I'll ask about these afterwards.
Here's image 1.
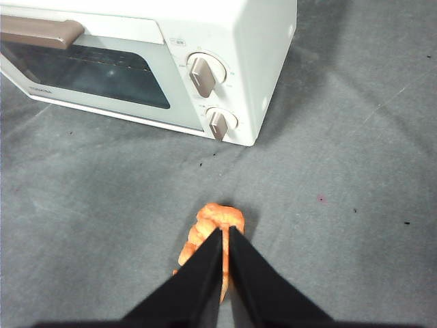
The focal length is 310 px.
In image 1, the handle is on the left.
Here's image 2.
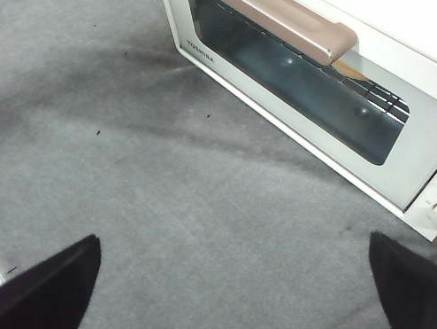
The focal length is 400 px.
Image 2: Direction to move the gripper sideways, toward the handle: right.
